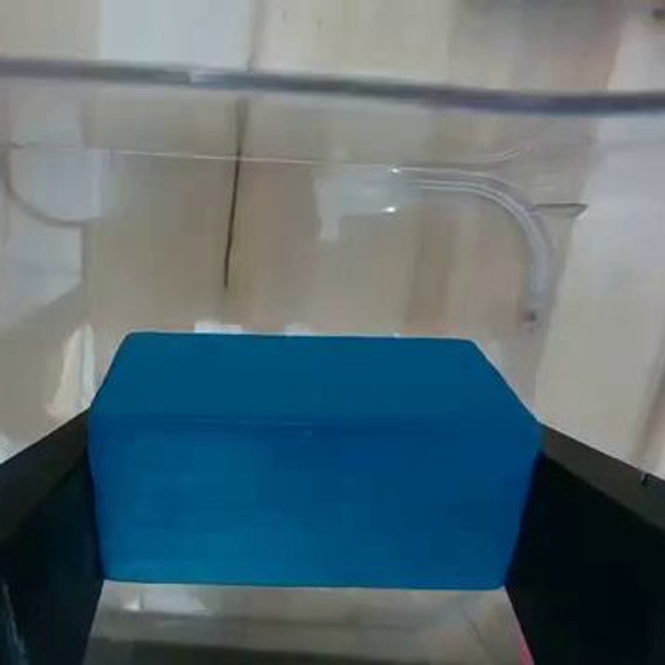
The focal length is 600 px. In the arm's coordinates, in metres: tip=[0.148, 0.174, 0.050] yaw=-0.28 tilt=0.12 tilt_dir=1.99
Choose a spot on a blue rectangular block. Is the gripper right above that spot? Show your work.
Blue rectangular block: pixel (309, 453)
Going straight down, the gripper lands at: (309, 429)
Offset right in the picture ≈ -0.001 m
Offset up in the picture ≈ 0.009 m (measured in the arm's xy plane; from this camera angle, the point appears below the landing spot)
Picture right, in the arm's axes = (cos(yaw), sin(yaw)) = (cos(-0.28), sin(-0.28)) = (0.961, -0.276)
Picture up, in the arm's axes = (-sin(yaw), cos(yaw)) = (0.276, 0.961)
Move = offset right · picture right + offset up · picture up = -0.001 · (0.961, -0.276) + 0.009 · (0.276, 0.961) = (0.002, 0.009) m
Target = tip + move = (0.148, 0.174) + (0.002, 0.009) = (0.150, 0.183) m
Length of the move = √(0.002² + 0.009²) = 0.009 m
Lined up (within 0.02 m)? 0.009 < 0.02, so yes
